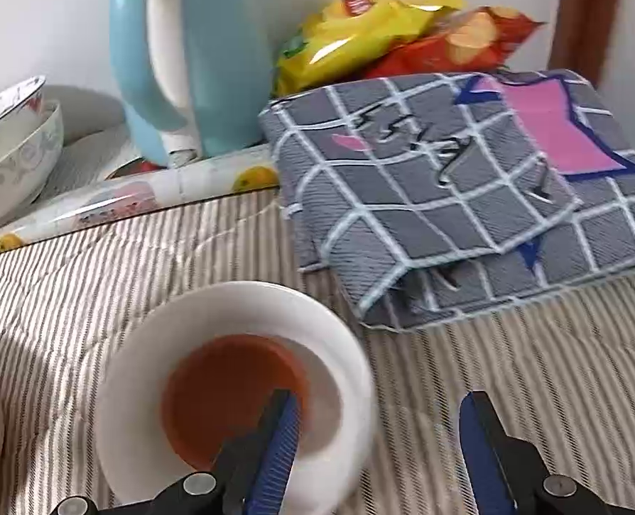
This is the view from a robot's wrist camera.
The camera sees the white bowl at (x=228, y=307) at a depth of 20.7 centimetres.
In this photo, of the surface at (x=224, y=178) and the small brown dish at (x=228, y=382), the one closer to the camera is the small brown dish at (x=228, y=382).
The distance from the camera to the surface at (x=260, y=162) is 32.6 centimetres.
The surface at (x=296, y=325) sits 20.0 centimetres from the camera.
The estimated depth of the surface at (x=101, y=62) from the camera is 42.6 centimetres.
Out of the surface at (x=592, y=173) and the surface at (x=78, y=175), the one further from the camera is the surface at (x=78, y=175).
